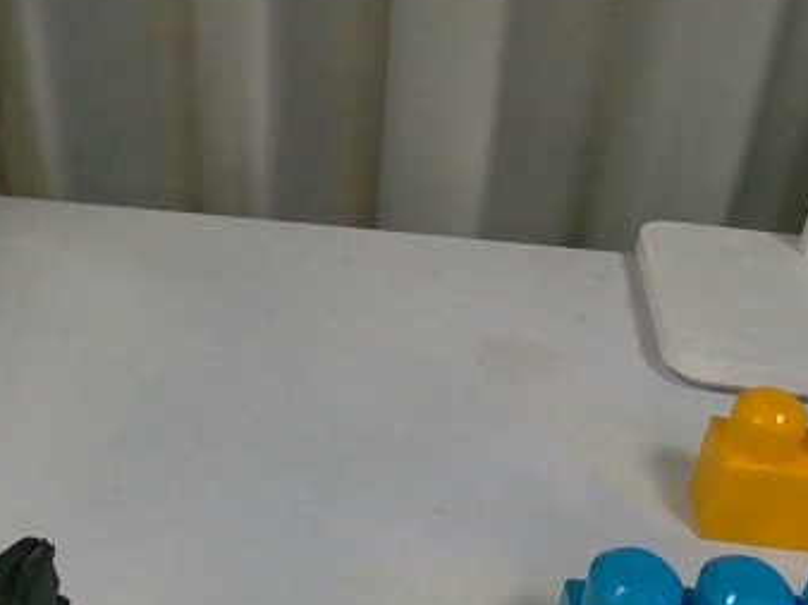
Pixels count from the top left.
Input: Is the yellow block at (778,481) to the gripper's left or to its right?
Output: right
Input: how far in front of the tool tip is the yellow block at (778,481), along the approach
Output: around 213 mm
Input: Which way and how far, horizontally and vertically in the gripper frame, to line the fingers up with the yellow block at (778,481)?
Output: right 148 mm / down 138 mm
